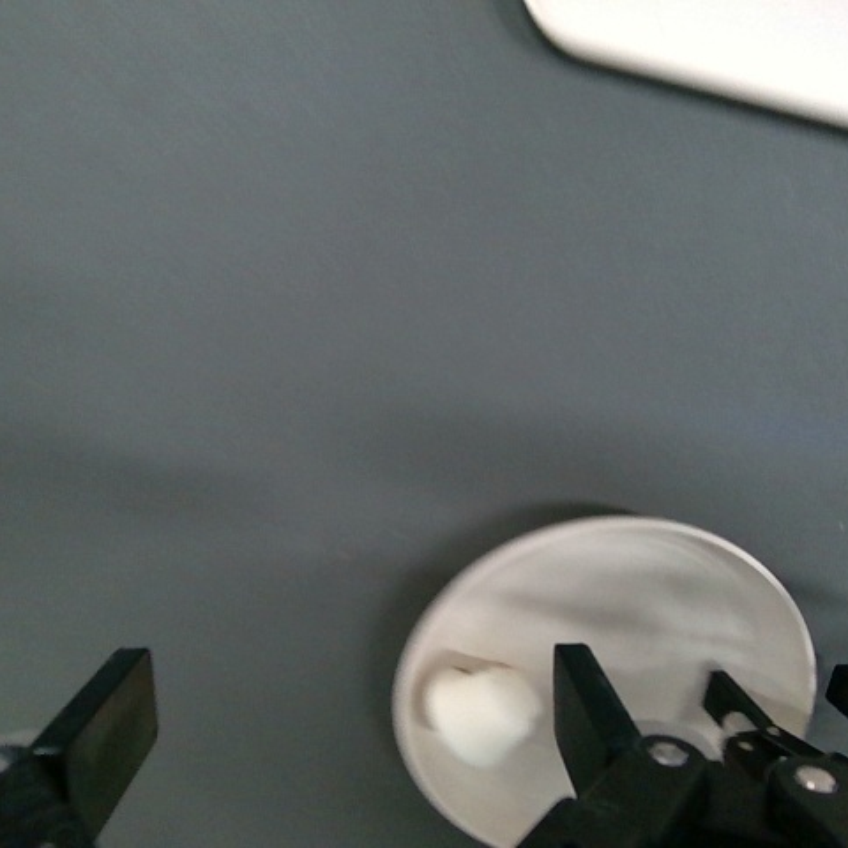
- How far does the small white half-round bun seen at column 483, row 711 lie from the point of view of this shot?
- 13.6 inches
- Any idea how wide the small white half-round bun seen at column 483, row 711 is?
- 2.0 inches
